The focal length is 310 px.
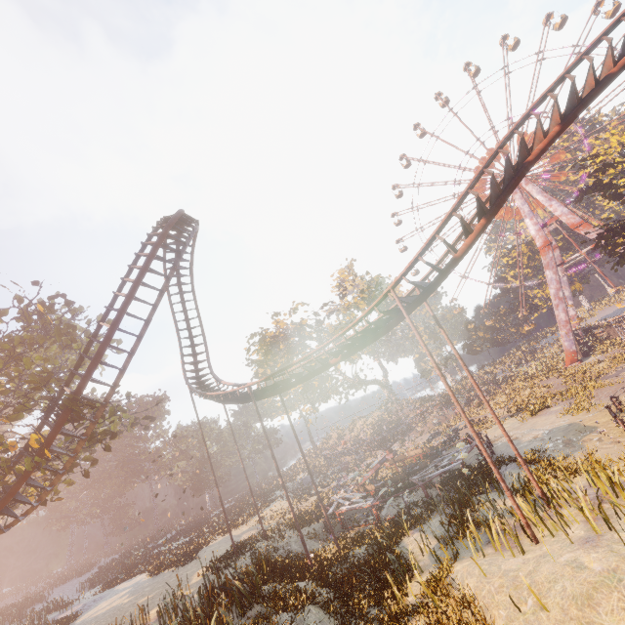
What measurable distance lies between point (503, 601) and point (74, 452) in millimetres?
18333

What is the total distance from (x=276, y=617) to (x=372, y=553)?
6.66m

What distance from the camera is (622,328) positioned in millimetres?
39531

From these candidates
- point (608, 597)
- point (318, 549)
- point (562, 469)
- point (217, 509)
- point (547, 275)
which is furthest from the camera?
point (217, 509)

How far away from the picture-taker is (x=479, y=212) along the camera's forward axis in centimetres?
1197

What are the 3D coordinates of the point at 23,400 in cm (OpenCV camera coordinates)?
(-1499, 459, 1623)

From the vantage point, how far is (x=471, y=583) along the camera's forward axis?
8.99m

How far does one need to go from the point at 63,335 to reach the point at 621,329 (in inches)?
2282

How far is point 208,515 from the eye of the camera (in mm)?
51125

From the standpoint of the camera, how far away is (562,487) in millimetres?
10711

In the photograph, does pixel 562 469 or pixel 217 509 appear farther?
pixel 217 509

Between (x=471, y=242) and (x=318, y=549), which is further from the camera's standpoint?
(x=318, y=549)

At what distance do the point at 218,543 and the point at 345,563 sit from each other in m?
18.2

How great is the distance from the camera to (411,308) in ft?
43.4

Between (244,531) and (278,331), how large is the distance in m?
27.5

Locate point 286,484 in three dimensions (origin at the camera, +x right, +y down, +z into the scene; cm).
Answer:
(-380, 2532, 4591)

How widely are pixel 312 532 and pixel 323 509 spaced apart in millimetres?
5129

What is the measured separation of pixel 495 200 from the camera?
11.8 m

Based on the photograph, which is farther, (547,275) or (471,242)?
(547,275)

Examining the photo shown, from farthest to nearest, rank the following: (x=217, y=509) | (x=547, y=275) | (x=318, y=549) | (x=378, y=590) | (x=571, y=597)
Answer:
(x=217, y=509) → (x=547, y=275) → (x=318, y=549) → (x=378, y=590) → (x=571, y=597)

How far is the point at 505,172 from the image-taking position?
12.0 meters

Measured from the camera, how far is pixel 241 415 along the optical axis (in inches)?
2953

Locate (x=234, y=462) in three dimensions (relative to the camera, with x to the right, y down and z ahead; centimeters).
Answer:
(-1835, 3544, 7388)
